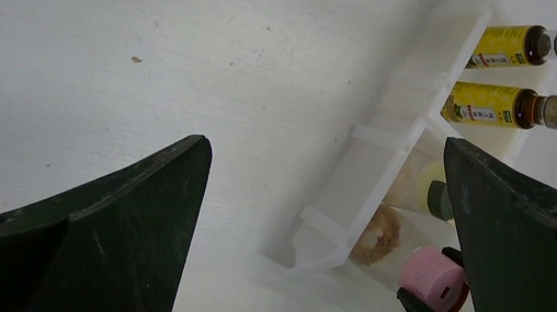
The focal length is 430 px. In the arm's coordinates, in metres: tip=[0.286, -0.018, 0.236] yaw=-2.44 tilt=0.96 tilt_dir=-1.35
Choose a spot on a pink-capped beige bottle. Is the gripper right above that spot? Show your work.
Pink-capped beige bottle: pixel (433, 281)
Going straight down, the gripper lands at: (178, 101)
Error right in the picture ≈ 0.155 m
Error up in the picture ≈ -0.136 m
Picture right, in the arm's axes = (cos(yaw), sin(yaw)) = (cos(-2.44), sin(-2.44)) = (-0.764, -0.645)
Picture up, in the arm's axes = (-sin(yaw), cos(yaw)) = (0.645, -0.764)
Move = error right · picture right + error up · picture up = 0.155 · (-0.764, -0.645) + (-0.136) · (0.645, -0.764) = (-0.206, 0.004) m
Goal = tip + move = (0.286, -0.018) + (-0.206, 0.004) = (0.080, -0.014) m
Length of the move = √((-0.206)² + 0.004²) = 0.206 m
Lined up (within 0.02 m)? 0.206 ≥ 0.02, so no
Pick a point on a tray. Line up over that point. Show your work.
Tray: pixel (371, 148)
Going straight down, the gripper lands at: (178, 101)
Error right in the picture ≈ 0.156 m
Error up in the picture ≈ -0.046 m
Picture right, in the arm's axes = (cos(yaw), sin(yaw)) = (cos(-2.44), sin(-2.44)) = (-0.764, -0.645)
Picture up, in the arm's axes = (-sin(yaw), cos(yaw)) = (0.645, -0.764)
Move = error right · picture right + error up · picture up = 0.156 · (-0.764, -0.645) + (-0.046) · (0.645, -0.764) = (-0.149, -0.065) m
Goal = tip + move = (0.286, -0.018) + (-0.149, -0.065) = (0.137, -0.083) m
Length of the move = √((-0.149)² + (-0.065)²) = 0.163 m
Lined up before the move (within 0.02 m)? 0.163 ≥ 0.02, so no
